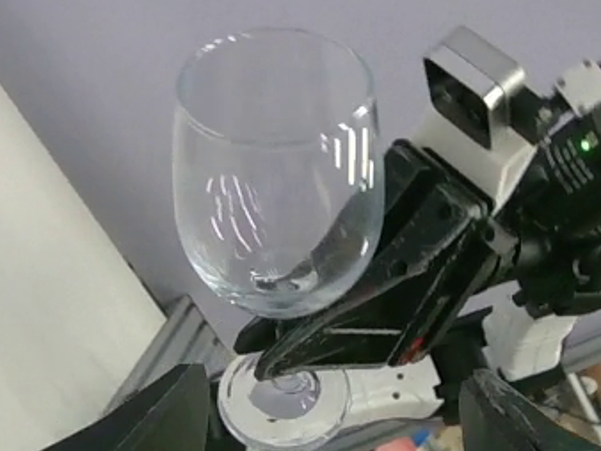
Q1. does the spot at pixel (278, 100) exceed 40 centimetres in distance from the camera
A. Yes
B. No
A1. B.

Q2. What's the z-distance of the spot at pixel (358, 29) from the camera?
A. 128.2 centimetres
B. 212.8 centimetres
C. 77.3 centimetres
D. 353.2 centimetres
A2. C.

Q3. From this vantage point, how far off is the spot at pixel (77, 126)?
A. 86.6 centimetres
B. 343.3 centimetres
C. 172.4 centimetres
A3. A.

